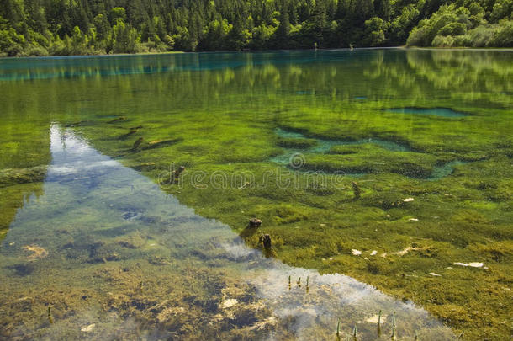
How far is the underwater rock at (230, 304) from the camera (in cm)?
460.5
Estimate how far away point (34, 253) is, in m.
6.000
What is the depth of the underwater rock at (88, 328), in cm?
428.1
